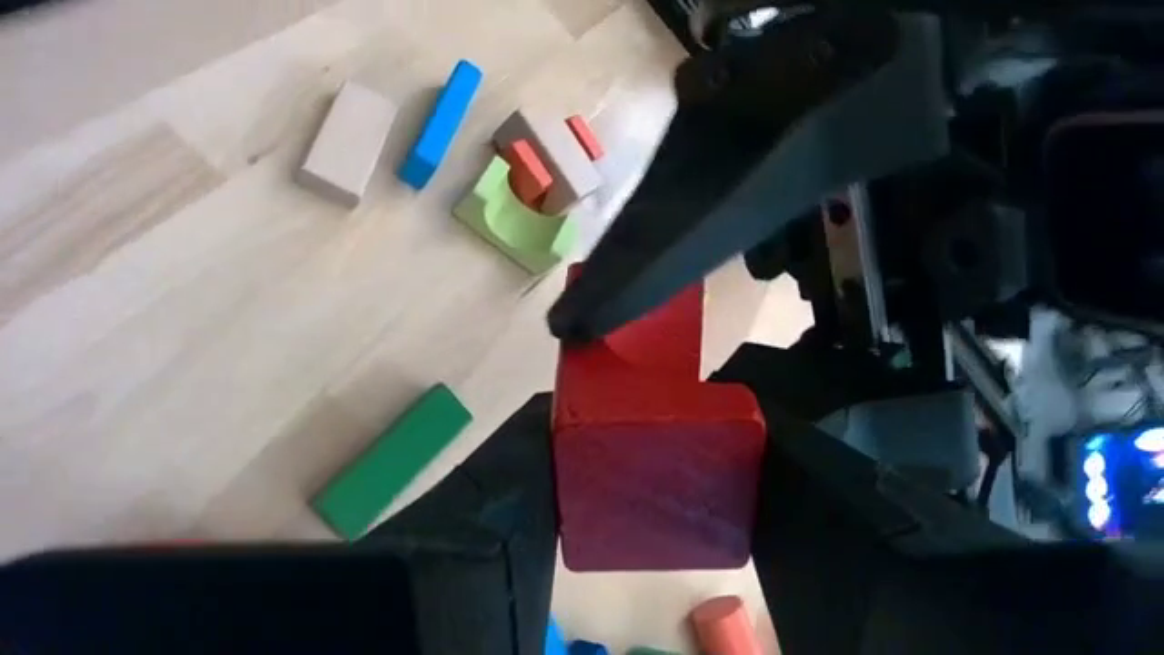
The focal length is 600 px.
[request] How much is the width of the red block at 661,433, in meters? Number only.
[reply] 0.030
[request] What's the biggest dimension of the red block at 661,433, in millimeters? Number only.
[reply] 42
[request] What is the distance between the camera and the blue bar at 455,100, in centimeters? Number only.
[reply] 31.6
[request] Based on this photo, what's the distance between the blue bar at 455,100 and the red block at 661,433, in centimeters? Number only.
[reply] 28.1
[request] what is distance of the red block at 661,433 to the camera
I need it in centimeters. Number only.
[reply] 8.3
